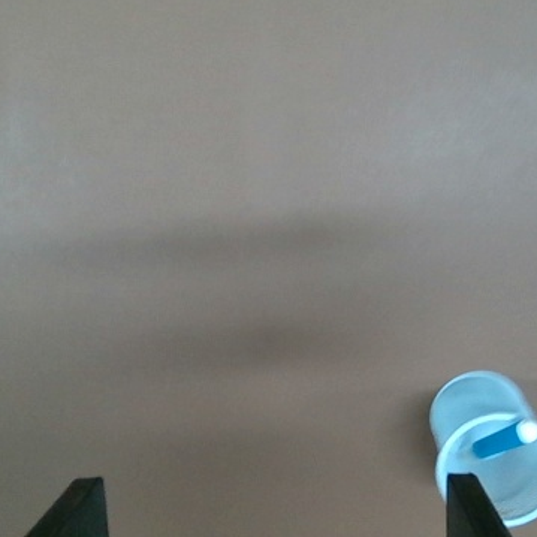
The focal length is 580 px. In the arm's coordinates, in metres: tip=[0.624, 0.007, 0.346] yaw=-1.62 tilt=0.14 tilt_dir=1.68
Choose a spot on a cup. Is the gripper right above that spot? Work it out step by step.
Cup: at (522, 479)
Where the gripper would land: (355, 288)
Error right in the picture ≈ 0.136 m
Error up in the picture ≈ -0.144 m
Picture right, in the arm's axes = (cos(yaw), sin(yaw)) = (cos(-1.62), sin(-1.62)) = (-0.049, -0.999)
Picture up, in the arm's axes = (-sin(yaw), cos(yaw)) = (0.999, -0.049)
Move = error right × picture right + error up × picture up = 0.136 × (-0.049, -0.999) + (-0.144) × (0.999, -0.049) = (-0.151, -0.129) m
Target = tip + move = (0.624, 0.007) + (-0.151, -0.129) = (0.473, -0.122) m
Distance to move = √((-0.151)² + (-0.129)²) = 0.199 m
Lined up (within 0.02 m)? 0.199 ≥ 0.02, so no
